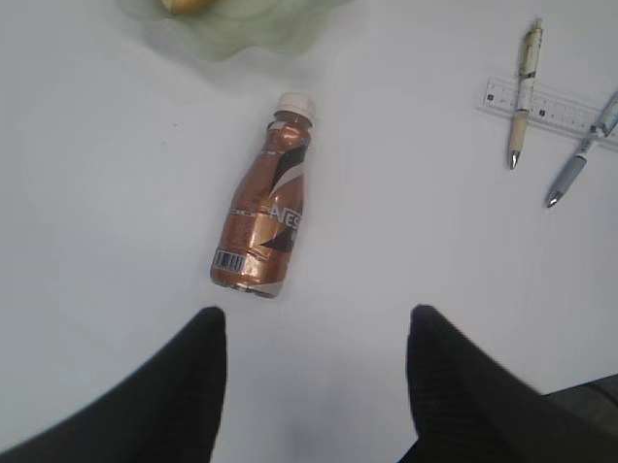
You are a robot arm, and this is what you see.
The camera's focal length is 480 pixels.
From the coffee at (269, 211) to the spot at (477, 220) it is 195 mm.
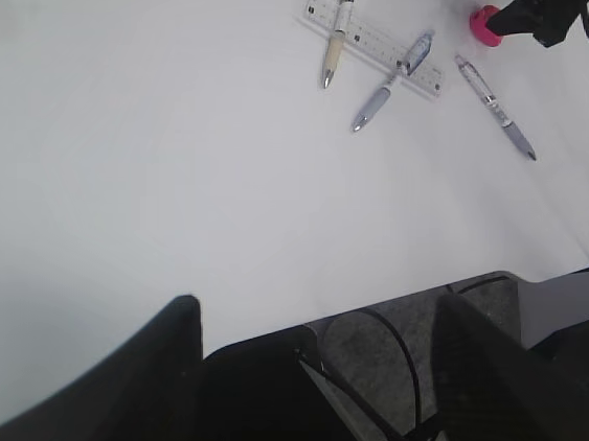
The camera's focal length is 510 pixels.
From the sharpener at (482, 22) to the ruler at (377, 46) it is 142 mm.
